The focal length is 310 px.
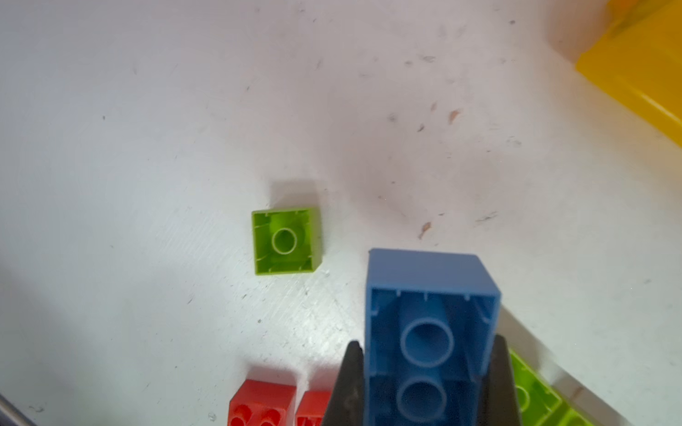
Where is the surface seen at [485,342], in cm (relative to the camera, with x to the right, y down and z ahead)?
(3.3, 2.7, 6.9)

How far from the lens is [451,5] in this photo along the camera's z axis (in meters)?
0.166

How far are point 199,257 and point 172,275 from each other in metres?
0.020

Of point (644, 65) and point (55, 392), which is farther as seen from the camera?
point (55, 392)

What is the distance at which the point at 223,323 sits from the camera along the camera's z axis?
0.201 meters

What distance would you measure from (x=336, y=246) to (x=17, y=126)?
0.697 feet

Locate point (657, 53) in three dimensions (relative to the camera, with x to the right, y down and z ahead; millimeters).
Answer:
(138, -65, 115)

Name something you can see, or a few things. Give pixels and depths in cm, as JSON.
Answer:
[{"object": "small square lime green brick", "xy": [286, 240], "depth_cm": 17.0}, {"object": "light blue rectangular plastic brick", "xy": [427, 293], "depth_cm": 7.5}]

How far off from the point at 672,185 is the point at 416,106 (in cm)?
15.2

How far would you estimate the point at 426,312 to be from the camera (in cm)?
7.1

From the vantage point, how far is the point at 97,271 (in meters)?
0.211

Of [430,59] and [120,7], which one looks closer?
[430,59]

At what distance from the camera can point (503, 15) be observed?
0.162 metres

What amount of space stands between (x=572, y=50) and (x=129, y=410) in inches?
13.11

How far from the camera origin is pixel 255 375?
0.200 meters

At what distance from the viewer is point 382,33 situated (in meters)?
0.174

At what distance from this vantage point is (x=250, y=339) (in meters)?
0.199
